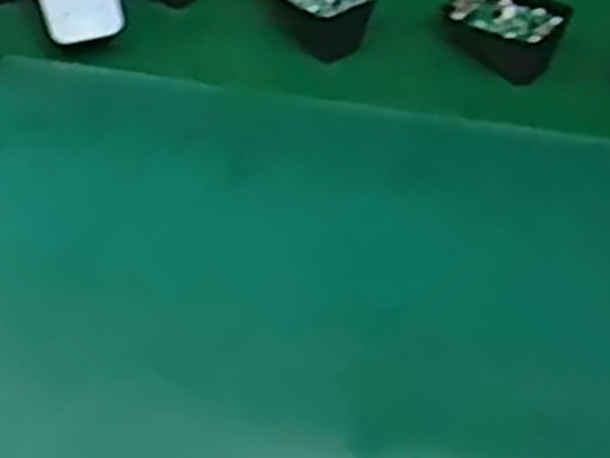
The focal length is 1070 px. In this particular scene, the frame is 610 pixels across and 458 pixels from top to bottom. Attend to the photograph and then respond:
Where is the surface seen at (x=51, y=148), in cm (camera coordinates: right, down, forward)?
(-14.1, -4.5, 58.5)

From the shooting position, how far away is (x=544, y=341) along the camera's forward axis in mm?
552

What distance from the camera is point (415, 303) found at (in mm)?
565

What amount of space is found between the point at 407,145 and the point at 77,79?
0.192 m

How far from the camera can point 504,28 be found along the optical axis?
656 mm

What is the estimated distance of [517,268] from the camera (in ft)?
1.883

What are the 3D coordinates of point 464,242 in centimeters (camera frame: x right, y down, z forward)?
(8.2, 0.7, 58.2)

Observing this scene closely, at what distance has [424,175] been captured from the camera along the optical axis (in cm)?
60.0

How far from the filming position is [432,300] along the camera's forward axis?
567 mm

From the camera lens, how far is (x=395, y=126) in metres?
0.618

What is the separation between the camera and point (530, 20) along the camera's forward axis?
0.659 meters

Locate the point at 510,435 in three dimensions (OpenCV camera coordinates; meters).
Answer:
(0.095, 0.097, 0.525)

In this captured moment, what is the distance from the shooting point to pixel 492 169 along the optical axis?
603mm
